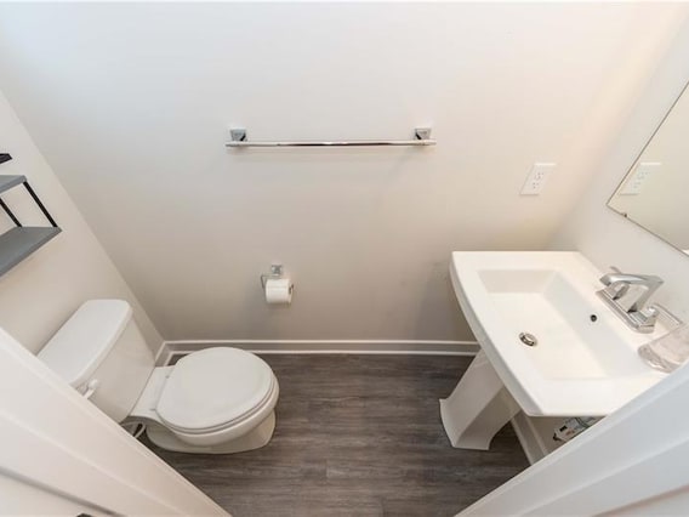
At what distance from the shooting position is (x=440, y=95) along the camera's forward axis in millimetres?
964

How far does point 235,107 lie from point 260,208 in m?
0.37

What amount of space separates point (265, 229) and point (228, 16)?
0.71 m

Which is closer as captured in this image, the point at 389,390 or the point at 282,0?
the point at 282,0

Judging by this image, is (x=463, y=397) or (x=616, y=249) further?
(x=463, y=397)

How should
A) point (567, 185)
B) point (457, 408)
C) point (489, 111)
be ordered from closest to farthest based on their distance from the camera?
point (489, 111) < point (567, 185) < point (457, 408)

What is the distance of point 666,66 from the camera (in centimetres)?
92

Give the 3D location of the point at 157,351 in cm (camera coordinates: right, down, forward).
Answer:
(-106, 52, 167)

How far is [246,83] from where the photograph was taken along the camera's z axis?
915mm

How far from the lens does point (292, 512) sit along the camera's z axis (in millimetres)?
1241

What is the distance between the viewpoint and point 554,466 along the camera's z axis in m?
0.58

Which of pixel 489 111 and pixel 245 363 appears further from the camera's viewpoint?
pixel 245 363

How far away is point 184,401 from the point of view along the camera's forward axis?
3.75 ft

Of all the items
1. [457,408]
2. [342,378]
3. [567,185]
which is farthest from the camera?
[342,378]

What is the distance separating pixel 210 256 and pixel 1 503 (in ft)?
3.60

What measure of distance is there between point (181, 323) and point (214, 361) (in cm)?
53

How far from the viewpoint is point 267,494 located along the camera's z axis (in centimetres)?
128

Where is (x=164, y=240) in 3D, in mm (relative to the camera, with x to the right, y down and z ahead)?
(-791, -77, 1291)

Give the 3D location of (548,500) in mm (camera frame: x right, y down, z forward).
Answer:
(380, 453, 591)

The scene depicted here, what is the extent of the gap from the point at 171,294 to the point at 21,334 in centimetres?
60

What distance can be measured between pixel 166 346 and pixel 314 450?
1036 mm

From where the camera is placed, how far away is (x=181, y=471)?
4.41 feet

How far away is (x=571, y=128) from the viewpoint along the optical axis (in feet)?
3.44
